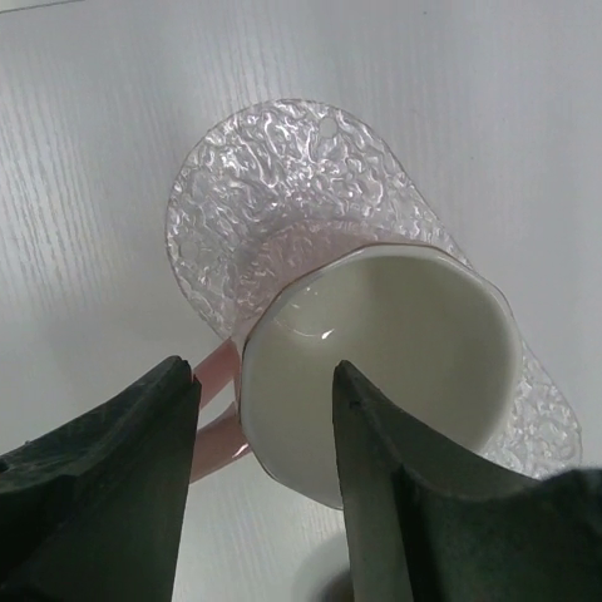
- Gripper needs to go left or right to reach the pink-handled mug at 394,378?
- Right
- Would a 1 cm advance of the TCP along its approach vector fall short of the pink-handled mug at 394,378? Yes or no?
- Yes
